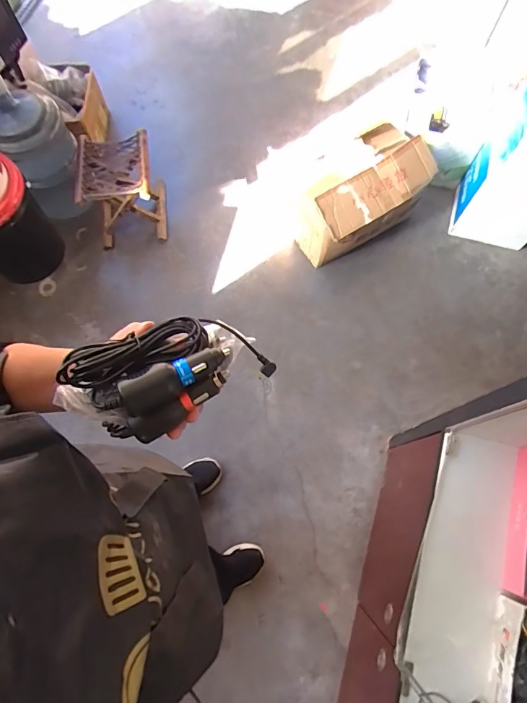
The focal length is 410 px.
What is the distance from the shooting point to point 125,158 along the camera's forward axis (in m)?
1.363

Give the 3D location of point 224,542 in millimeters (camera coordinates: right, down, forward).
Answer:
(-110, 543, 1175)

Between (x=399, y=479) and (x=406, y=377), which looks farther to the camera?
(x=406, y=377)

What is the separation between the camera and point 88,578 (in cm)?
26.0

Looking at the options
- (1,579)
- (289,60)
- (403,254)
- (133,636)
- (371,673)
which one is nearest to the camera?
(1,579)

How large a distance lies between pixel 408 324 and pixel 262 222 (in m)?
0.643

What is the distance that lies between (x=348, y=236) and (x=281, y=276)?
28.7 centimetres

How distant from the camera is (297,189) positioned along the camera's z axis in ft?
4.577

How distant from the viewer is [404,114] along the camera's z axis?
1447 mm

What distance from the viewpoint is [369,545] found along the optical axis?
1.178 meters

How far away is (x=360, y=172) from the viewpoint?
1.296 meters

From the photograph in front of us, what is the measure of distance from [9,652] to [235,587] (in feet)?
3.491

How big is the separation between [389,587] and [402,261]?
101.8 centimetres

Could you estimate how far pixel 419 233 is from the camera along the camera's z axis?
4.806 feet

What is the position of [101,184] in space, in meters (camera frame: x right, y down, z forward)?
(-0.537, -0.552, 1.369)

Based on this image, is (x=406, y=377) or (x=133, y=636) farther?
(x=406, y=377)

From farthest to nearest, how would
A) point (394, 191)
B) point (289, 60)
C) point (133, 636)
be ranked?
point (289, 60) → point (394, 191) → point (133, 636)

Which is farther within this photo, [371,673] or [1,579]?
[371,673]

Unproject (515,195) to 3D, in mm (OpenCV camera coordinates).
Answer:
(781, -483, 1280)

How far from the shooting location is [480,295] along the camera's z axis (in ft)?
4.587

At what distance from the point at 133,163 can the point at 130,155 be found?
0.030m

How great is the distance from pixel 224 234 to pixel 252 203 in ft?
0.585

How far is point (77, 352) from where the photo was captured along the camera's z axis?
1.008 ft
